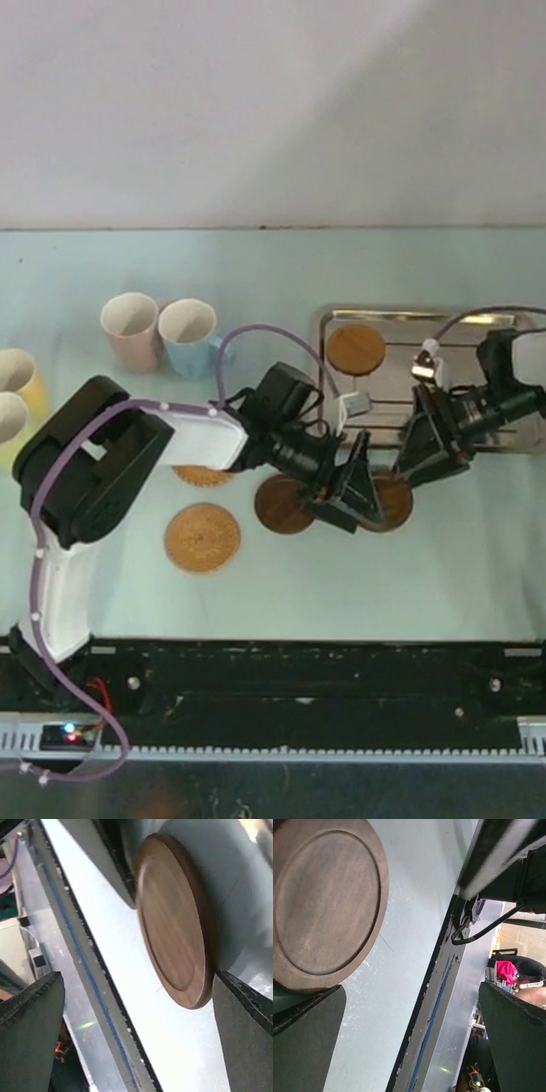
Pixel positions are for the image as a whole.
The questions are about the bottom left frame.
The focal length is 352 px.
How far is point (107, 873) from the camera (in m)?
0.220
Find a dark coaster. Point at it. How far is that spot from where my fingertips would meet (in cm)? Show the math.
Where the fingertips would meet: at (137, 978), depth: about 14.9 cm
Dark coaster: at (174, 928), depth: about 17.8 cm
Forward = object depth - fingertip depth = 17.8 - 14.9 = 2.9 cm
Right of the fingertips: about 1.8 cm
Down from the fingertips: about -2.2 cm
Straight-line distance = sqrt(forward^2 + right^2 + down^2) = sqrt(2.9^2 + 1.8^2 + (-2.2)^2) = 4.1 cm
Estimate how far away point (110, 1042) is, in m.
0.438
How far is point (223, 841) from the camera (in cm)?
13.8
